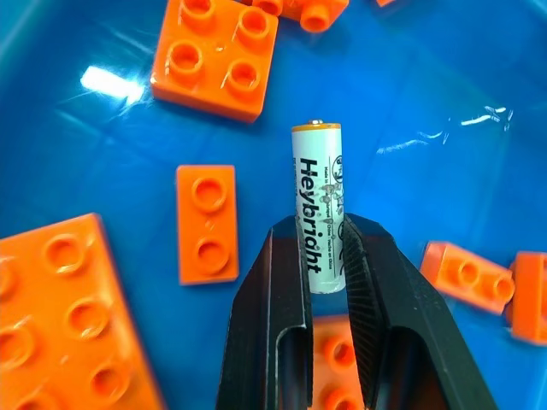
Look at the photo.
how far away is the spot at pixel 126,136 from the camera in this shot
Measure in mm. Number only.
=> 101
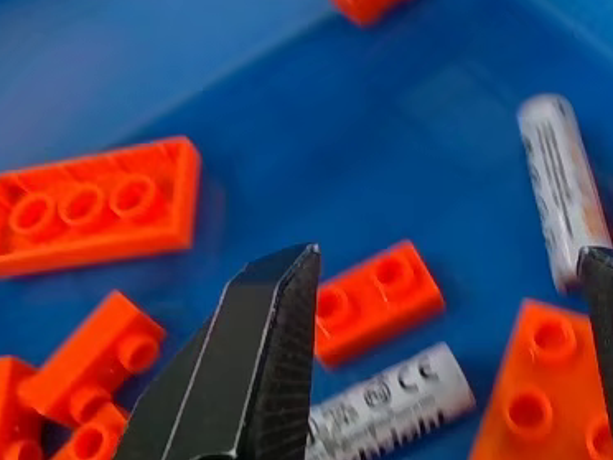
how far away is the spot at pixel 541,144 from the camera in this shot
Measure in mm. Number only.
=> 154
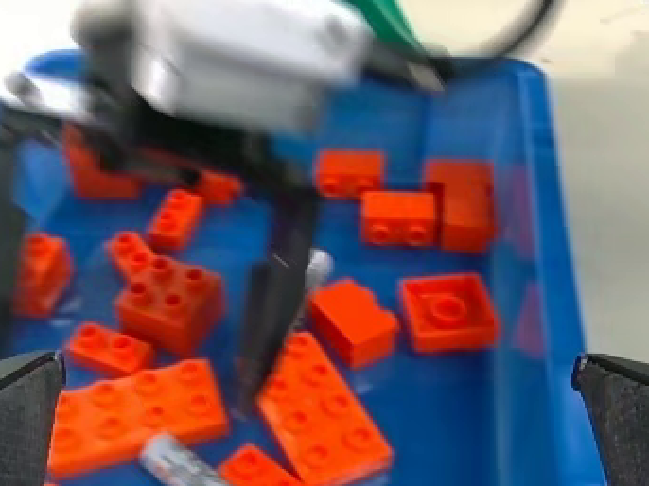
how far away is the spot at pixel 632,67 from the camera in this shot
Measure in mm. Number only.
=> 471
